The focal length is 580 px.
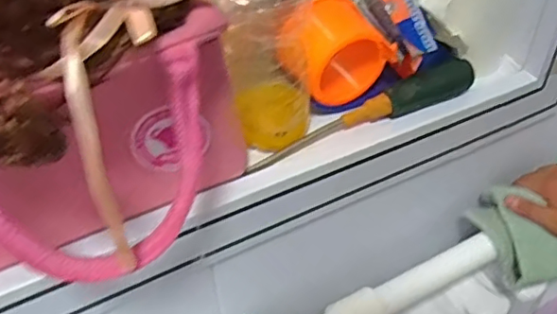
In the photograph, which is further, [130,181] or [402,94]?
[402,94]

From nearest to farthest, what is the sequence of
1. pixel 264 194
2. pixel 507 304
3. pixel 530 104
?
1. pixel 264 194
2. pixel 530 104
3. pixel 507 304

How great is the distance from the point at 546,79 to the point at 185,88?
0.377 metres

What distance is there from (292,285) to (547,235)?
28.0 cm

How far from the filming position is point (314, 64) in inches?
18.04

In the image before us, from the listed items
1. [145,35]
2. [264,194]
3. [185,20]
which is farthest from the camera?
[264,194]

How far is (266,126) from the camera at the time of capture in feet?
1.509

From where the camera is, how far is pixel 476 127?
0.531 meters

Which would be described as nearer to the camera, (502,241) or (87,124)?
(87,124)

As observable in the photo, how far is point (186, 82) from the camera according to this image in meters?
0.301

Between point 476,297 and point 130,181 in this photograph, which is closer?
point 130,181

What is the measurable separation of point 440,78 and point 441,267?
0.194 metres

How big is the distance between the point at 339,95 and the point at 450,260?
0.213m

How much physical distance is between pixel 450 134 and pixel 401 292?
0.156 meters

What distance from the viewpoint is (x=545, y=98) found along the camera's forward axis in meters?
0.542

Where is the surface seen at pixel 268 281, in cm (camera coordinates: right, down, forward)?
(-1.0, 13.5, 63.2)

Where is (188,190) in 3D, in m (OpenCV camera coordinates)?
(-0.050, 0.019, 0.336)

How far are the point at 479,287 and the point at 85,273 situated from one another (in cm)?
44.5

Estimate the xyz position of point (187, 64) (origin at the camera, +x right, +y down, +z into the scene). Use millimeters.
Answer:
(-44, -46, 295)

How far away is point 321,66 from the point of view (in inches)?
18.09

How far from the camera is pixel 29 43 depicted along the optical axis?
279 millimetres

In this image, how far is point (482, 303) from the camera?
0.601 metres

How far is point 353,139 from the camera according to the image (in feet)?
1.596
